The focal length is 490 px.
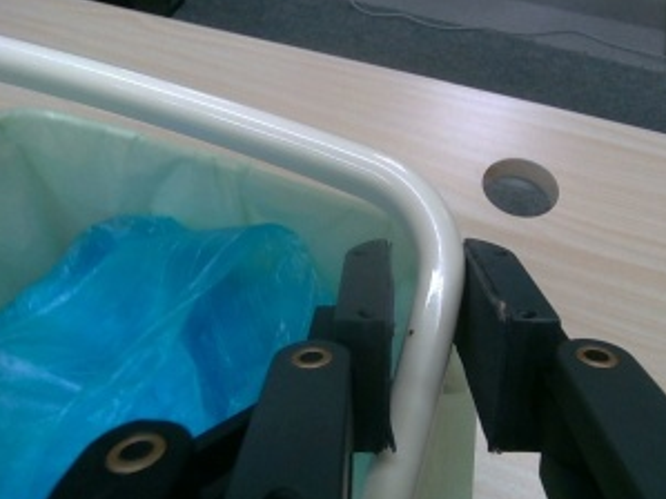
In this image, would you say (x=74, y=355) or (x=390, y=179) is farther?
(x=74, y=355)

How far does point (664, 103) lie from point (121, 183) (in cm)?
149.5

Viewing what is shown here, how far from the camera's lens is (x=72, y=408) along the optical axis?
10.4 cm

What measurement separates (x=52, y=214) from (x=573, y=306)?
0.248 m

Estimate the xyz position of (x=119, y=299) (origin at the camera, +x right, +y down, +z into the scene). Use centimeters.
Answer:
(-5.4, 1.3, 12.8)

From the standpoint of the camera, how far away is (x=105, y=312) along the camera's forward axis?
0.416 ft

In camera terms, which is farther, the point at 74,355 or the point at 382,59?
the point at 382,59

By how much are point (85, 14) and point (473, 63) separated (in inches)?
44.96

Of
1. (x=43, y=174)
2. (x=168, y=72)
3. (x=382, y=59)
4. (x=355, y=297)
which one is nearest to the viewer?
(x=355, y=297)

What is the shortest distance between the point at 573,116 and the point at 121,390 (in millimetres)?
346

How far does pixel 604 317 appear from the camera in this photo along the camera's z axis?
0.255 meters

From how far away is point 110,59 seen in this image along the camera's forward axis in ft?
1.318

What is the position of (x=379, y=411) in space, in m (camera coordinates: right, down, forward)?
(0.007, 0.024, 0.070)

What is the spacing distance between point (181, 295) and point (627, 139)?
1.090ft

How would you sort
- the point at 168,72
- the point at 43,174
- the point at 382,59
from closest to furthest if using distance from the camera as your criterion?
the point at 43,174
the point at 168,72
the point at 382,59

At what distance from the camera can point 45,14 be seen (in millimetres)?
440

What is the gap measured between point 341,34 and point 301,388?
59.77 inches

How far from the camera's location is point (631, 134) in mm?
326

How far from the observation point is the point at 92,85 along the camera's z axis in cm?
10.2

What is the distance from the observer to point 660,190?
0.978 feet

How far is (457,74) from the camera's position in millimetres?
1318

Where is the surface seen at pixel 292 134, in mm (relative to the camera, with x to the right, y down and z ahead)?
(-7, -22, 95)
